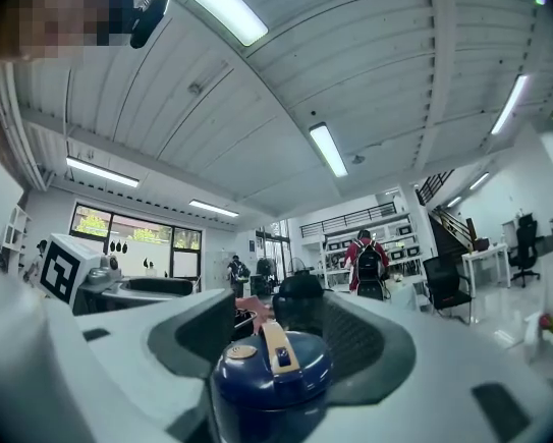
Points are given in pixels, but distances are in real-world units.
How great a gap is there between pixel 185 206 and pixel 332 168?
352.5cm

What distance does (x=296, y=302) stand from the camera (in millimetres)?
1099

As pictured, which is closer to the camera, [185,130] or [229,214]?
[185,130]

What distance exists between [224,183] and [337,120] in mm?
2230

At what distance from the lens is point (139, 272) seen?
2978 mm

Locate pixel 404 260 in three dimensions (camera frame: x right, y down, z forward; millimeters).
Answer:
(2332, 718, 2285)

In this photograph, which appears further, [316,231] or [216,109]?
[316,231]

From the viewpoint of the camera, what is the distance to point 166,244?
12.316ft

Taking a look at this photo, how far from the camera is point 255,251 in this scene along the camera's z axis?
5.396 m

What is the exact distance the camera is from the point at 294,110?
1545mm

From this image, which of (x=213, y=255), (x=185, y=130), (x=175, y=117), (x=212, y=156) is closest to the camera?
(x=175, y=117)

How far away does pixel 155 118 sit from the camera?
1316 mm

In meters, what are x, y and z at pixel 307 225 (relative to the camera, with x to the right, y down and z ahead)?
(1.171, 0.159, 5.840)

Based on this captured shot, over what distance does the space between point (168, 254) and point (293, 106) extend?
4492mm

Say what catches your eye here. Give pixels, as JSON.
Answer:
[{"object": "cooker", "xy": [271, 380]}]

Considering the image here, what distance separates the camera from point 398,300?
162.3cm

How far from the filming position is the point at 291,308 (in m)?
1.094

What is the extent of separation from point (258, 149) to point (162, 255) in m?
3.763
